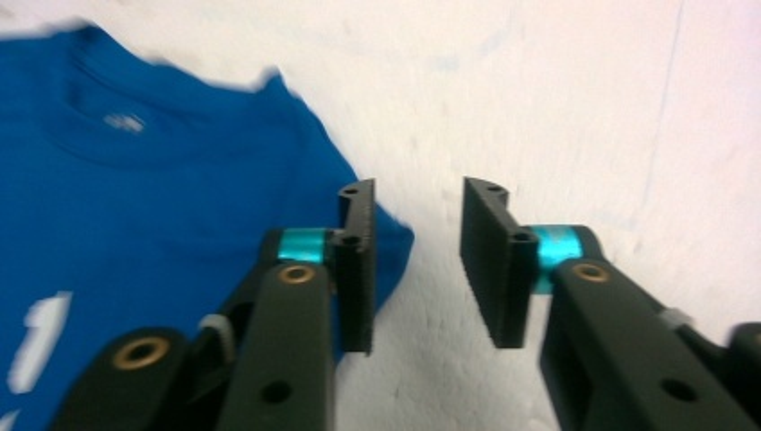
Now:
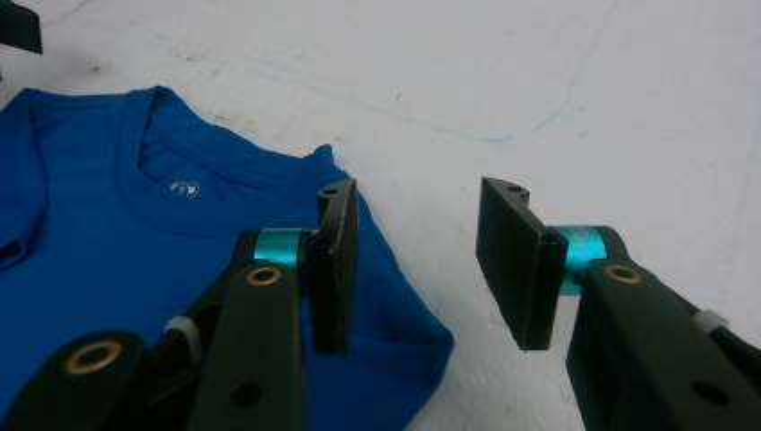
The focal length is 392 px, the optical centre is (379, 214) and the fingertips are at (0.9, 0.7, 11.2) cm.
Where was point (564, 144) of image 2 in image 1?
[507, 72]
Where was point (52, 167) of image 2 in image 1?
out of view
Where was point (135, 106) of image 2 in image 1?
[62, 49]
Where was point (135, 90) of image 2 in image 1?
[61, 33]
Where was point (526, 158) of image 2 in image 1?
[473, 86]
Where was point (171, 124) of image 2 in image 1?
[103, 63]
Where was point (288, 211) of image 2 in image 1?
[242, 143]
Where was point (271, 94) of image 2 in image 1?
[213, 31]
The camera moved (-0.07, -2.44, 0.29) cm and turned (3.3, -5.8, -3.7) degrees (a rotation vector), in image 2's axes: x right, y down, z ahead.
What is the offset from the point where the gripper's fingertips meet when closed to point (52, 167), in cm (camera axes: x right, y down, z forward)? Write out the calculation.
In image 1: out of view, so can't triangulate
Depth: about 21.5 cm
Right of the camera: about -18.2 cm
Down from the camera: about -2.6 cm
Offset = (right, down, depth) - fingertips = (-18.2, -2.6, 21.5) - (0.9, 0.7, 11.2) = (-19.1, -3.3, 10.3) cm
Between the fingers? no
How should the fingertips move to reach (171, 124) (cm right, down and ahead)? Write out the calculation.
In image 1: (103, 63)
Lens distortion: small
Without the rotation = (103, 63) rotated by (-3.3, 5.8, 3.7) degrees = (172, 82)
Disparity in y = 82 - 124 = -42 px
Pixels from centre = 82 - 214 = -132 px
Depth = (focal length * move down - pixels from centre * move ahead) / disparity = (392 * (-2.44) - (-132) * 0.29) / (-42) = (-956.48 - (-38.28)) / (-42) = -918.2 / (-42) = 21.9 cm
Right of the camera: about -11.8 cm
Down from the camera: about -5.1 cm
Offset = (right, down, depth) - fingertips = (-11.8, -5.1, 21.9) - (0.9, 0.7, 11.2) = (-12.7, -5.8, 10.7) cm
Between the fingers? no
